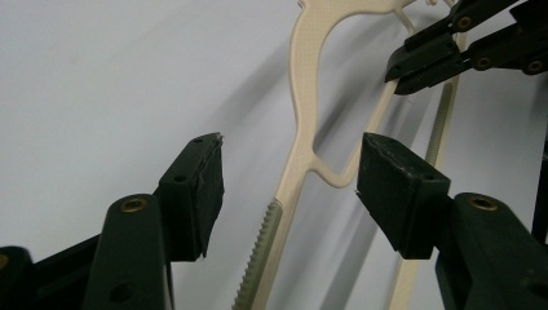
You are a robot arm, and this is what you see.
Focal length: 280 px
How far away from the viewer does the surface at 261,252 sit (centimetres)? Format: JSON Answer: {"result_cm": 10.4}
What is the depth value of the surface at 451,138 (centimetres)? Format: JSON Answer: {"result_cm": 23.6}
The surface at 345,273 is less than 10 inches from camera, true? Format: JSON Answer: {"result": true}
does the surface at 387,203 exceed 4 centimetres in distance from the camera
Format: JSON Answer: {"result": true}
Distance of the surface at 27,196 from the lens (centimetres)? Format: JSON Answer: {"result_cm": 16.1}
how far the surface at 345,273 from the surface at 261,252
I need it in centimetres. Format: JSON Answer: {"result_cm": 9.2}
